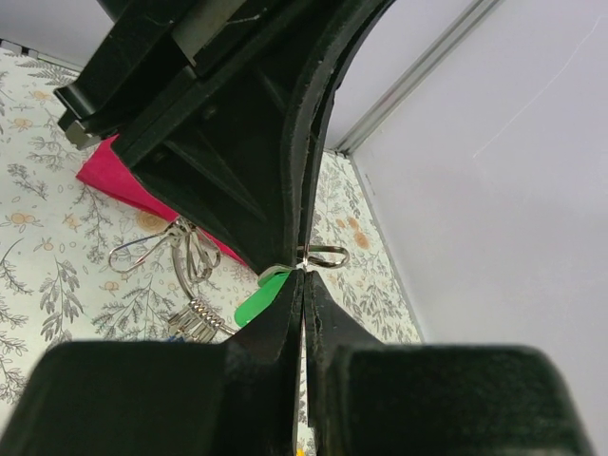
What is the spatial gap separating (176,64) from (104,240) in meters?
0.379

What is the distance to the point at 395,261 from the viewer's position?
0.774m

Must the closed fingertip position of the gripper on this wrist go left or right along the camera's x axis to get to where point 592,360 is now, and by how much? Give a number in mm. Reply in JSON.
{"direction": "right", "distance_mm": 395}

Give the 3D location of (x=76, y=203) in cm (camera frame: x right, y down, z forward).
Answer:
(-27.1, -3.3, 43.2)

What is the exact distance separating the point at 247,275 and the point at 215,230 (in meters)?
0.384

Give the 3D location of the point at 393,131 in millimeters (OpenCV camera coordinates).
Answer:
(193, -225, 829)

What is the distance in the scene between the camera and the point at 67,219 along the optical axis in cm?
41.7

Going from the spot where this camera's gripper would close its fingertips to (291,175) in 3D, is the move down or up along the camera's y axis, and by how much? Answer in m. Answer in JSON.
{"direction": "up", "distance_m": 0.037}

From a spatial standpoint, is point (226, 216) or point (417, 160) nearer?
point (226, 216)

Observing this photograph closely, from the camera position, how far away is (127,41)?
3.75 inches

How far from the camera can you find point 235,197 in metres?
0.136

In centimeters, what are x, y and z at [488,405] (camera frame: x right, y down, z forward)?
(1.5, 1.5, 3.1)

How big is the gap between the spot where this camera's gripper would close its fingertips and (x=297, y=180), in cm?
4.2

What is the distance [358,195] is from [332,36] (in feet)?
2.447

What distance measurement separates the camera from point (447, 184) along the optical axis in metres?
0.711

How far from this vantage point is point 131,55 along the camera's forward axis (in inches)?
3.84

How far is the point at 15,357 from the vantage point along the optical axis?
0.326 m

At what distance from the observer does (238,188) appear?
5.36 inches

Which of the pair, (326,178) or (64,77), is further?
(326,178)

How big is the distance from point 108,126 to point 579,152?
639 mm

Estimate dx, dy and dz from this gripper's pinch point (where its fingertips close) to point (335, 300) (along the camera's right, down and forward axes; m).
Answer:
(0.047, 0.092, 0.456)

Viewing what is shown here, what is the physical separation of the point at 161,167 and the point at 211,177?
0.022m

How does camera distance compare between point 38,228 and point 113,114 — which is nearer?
point 113,114

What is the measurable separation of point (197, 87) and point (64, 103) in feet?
0.128

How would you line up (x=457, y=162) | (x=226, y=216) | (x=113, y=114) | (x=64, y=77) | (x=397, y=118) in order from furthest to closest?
1. (x=397, y=118)
2. (x=457, y=162)
3. (x=64, y=77)
4. (x=226, y=216)
5. (x=113, y=114)

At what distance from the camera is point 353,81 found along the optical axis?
77.2 centimetres

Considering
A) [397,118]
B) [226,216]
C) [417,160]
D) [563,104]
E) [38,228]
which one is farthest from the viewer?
[397,118]
